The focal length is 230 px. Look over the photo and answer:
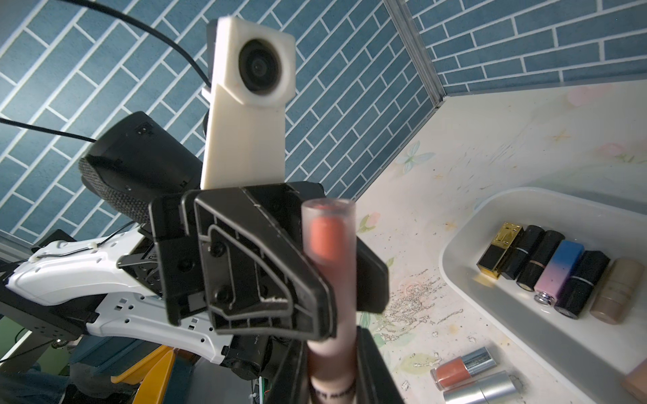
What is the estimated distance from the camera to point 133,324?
0.308m

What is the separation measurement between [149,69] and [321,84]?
38.6 centimetres

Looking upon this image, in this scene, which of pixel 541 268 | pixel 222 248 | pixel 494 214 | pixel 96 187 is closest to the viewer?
pixel 222 248

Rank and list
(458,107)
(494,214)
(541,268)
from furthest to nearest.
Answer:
(458,107), (494,214), (541,268)

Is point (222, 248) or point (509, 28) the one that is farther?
point (509, 28)

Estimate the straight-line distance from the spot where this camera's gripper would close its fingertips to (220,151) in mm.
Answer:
100

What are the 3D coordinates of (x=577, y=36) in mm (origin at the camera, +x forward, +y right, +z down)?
(406, 447, -289)

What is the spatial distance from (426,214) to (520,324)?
23.4 cm

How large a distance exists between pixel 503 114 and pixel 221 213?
0.623 meters

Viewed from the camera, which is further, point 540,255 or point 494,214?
point 494,214

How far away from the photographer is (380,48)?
0.636m

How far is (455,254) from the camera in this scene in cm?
33.7

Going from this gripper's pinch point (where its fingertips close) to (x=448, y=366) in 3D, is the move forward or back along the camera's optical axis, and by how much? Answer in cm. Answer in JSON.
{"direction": "forward", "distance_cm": 19.2}

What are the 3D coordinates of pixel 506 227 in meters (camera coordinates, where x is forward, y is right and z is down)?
(0.329, 0.260, 0.025)

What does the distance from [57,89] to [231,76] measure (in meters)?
0.596

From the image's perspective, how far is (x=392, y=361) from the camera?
0.352 metres

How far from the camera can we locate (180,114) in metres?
0.519

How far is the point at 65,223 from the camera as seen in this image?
510 millimetres

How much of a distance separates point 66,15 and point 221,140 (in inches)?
23.24

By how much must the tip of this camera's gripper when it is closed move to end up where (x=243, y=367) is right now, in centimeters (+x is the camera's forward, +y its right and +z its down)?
(29.0, -14.2, 20.0)

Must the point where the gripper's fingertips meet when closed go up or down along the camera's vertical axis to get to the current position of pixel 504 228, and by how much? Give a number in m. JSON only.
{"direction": "up", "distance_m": 0.025}

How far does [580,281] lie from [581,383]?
0.096 m

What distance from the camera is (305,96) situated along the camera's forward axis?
0.609 m

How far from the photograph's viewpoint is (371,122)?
2.305ft

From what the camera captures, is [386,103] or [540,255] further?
[386,103]

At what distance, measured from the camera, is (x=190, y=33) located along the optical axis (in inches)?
18.92

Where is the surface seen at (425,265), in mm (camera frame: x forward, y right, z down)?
(410, 178, 95)
